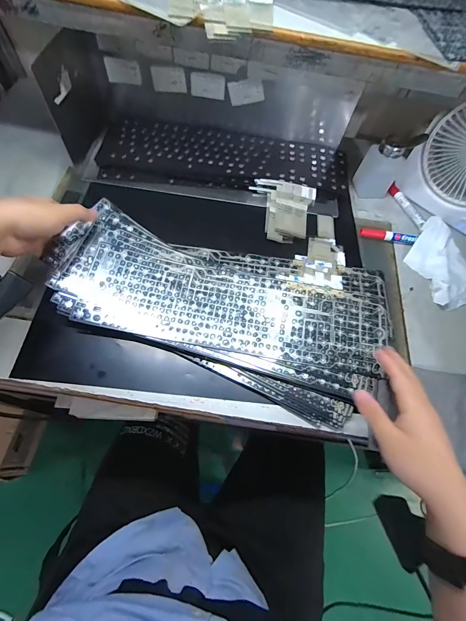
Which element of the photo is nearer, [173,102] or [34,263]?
[34,263]

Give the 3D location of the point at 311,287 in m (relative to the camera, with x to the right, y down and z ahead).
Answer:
(0.116, -0.035, 0.452)

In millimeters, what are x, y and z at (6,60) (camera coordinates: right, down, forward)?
(-485, -536, 651)

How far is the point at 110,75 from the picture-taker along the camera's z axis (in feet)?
1.82

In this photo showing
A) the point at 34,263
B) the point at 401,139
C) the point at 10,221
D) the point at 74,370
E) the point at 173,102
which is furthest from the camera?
the point at 173,102

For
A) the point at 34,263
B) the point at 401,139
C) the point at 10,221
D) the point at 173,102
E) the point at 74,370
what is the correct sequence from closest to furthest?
1. the point at 10,221
2. the point at 74,370
3. the point at 34,263
4. the point at 401,139
5. the point at 173,102

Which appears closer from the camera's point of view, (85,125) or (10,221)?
(10,221)

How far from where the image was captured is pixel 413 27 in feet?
1.19

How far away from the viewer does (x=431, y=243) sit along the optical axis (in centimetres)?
53.6

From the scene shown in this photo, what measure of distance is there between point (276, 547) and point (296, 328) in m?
0.40

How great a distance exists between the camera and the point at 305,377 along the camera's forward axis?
1.309 ft

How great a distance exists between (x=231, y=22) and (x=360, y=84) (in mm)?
295

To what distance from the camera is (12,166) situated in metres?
0.55

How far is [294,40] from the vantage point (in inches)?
13.40

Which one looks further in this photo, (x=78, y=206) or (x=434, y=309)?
(x=434, y=309)

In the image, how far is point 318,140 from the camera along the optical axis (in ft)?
2.04

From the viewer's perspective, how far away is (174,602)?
34.1 centimetres

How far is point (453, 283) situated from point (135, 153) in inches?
23.79

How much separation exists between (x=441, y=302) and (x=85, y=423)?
4.355 feet

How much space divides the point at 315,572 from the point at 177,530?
0.26m

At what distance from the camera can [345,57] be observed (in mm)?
350

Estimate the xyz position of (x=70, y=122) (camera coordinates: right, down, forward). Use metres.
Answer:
(-0.266, -0.309, 0.500)

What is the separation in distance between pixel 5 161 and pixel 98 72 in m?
0.23
